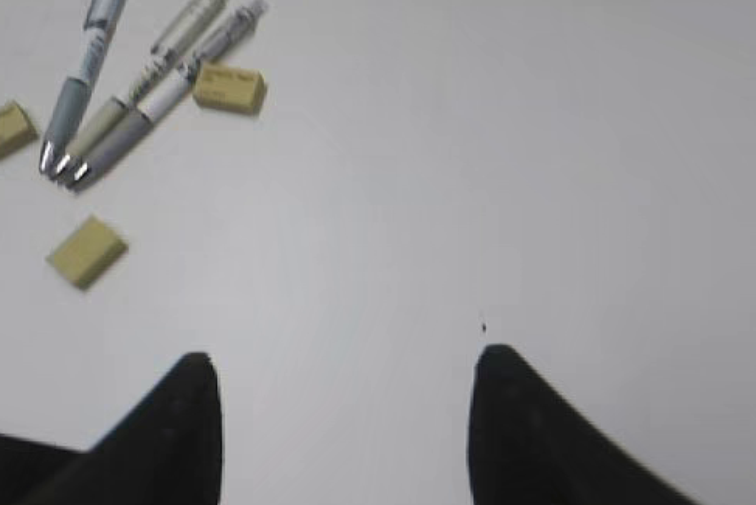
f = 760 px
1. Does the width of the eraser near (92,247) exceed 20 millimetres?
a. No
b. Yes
b
